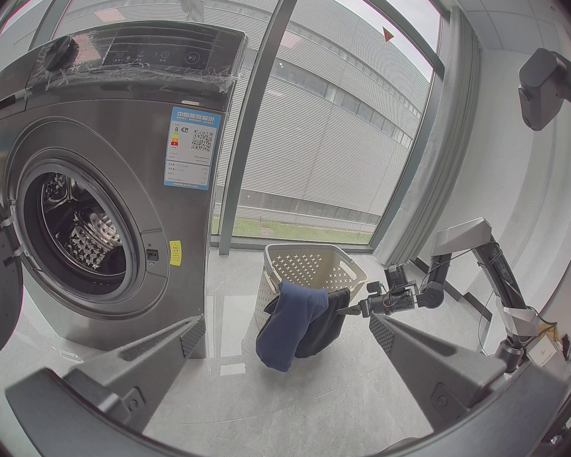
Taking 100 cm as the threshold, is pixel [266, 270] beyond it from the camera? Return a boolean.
False
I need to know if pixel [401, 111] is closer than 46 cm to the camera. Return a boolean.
False
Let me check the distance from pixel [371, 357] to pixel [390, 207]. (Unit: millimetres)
~1333 mm
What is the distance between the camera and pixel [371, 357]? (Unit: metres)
About 0.661 m.
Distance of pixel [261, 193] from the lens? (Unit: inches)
Close to 43.0 in.
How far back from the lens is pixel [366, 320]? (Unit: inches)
Looks like 34.5 in.
